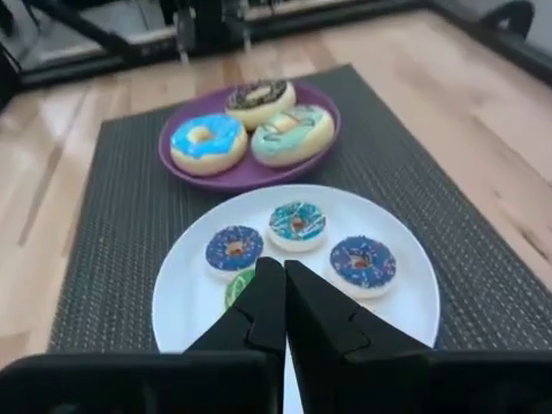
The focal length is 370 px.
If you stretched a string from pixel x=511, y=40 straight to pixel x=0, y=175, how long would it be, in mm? around 679 mm
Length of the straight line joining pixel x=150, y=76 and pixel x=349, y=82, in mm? around 321 mm
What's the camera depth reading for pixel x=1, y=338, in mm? around 279 mm
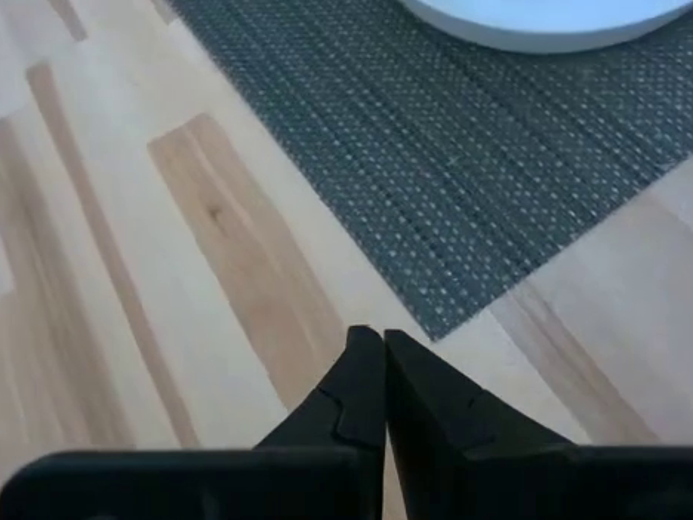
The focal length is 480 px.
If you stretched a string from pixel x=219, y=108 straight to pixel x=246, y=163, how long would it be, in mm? around 40 mm
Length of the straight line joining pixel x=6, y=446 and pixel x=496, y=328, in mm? around 212 mm
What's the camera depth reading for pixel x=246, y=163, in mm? around 240 mm
